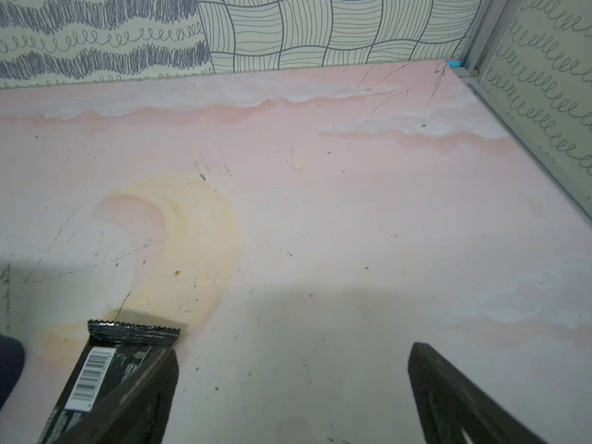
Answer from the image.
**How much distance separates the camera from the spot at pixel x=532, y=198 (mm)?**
Seen from the camera, the spot at pixel x=532, y=198 lies at a depth of 210 mm.

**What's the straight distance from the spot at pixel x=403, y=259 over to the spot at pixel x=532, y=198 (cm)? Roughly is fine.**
The vector from the spot at pixel x=403, y=259 to the spot at pixel x=532, y=198 has a length of 13 cm.

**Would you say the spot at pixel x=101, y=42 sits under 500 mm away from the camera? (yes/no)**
Yes

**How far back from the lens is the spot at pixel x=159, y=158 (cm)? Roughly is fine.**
From the viewpoint of this photo, the spot at pixel x=159, y=158 is 25 cm away.

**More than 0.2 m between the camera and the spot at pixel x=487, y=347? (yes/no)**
No

